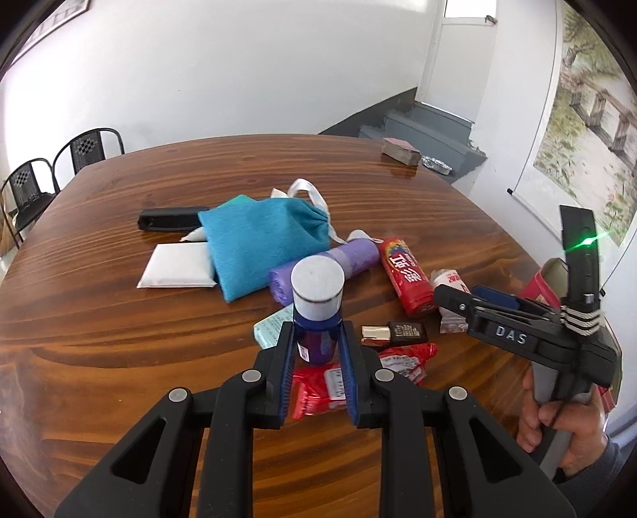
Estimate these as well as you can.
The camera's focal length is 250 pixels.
measured depth of point <148, 420>	52 mm
depth reading for the round dark-brown wooden table seen at <119, 318>	170 mm
lens-to-white flat packet seen at <178, 264> distance	207 mm
dist the white flat packet seen at <178, 264> to the round dark-brown wooden table seen at <119, 318>	80 mm
depth to the black slim case seen at <168, 218>	247 mm
depth to point <360, 423>	67 mm
far object point <460, 246> vs point <250, 70>	Point <250, 70>
point-to-point distance the black slim case seen at <168, 218>–point <148, 420>	250 mm
